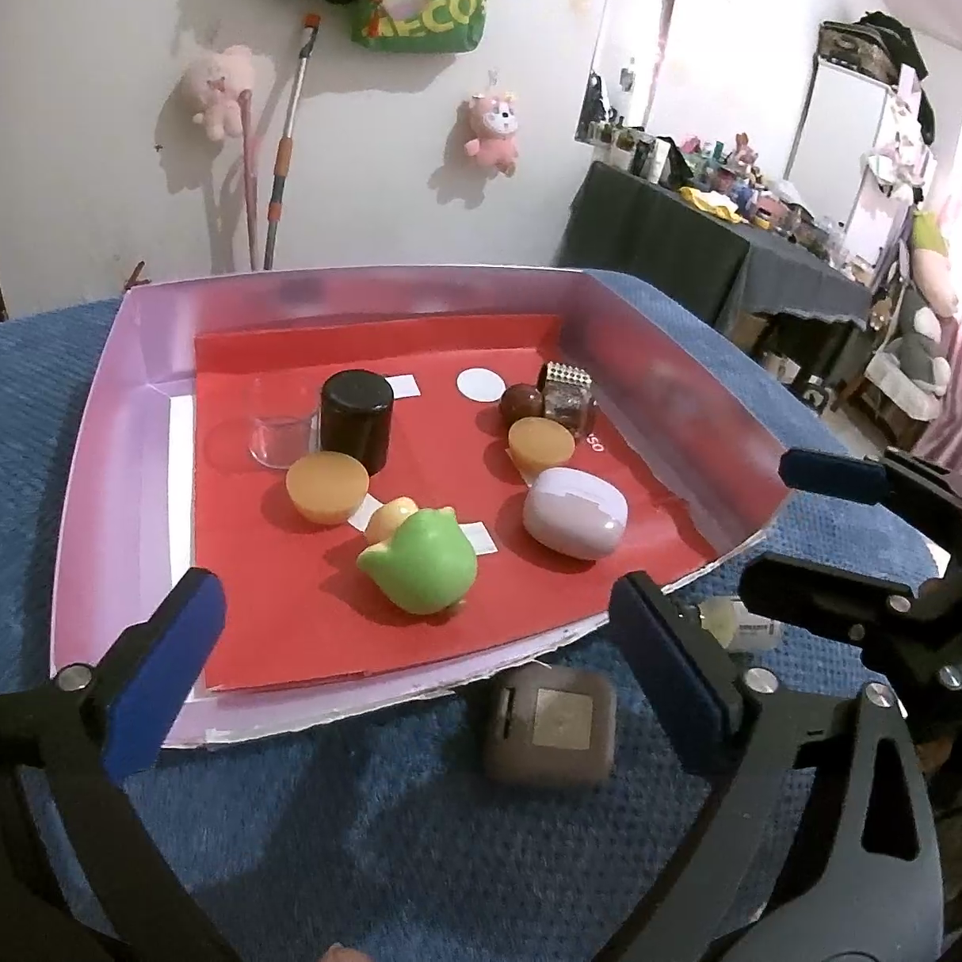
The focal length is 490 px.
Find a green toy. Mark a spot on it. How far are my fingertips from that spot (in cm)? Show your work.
Where the fingertips would meet: at (412, 566), depth ~ 13.1 cm
Green toy: at (425, 570), depth ~ 17.7 cm
Forward = object depth - fingertip depth = 17.7 - 13.1 = 4.6 cm
Right of the fingertips ~ 0.5 cm
Down from the fingertips ~ 1.4 cm
Straight-line distance = sqrt(forward**2 + right**2 + down**2) = sqrt(4.6**2 + 0.5**2 + 1.4**2) = 4.8 cm
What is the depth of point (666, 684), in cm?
7.8
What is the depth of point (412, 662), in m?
0.173
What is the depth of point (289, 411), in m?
0.274
